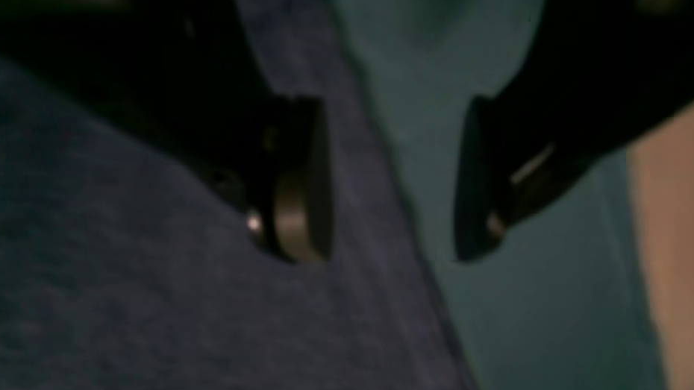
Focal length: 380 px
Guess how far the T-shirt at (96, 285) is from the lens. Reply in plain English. The T-shirt at (96, 285) sits 6.7 in from the camera.
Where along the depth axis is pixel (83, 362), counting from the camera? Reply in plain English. The z-distance from the camera to pixel (83, 362) is 6.8 in.
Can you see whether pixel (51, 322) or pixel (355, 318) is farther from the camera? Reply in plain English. Of pixel (51, 322) and pixel (355, 318), the more remote from the camera is pixel (355, 318).
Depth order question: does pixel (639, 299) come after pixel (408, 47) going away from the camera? yes
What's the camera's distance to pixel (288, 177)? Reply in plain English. The camera is separated from pixel (288, 177) by 3.3 in.
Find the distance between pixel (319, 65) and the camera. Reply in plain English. From the lens, pixel (319, 65) is about 7.4 in away.
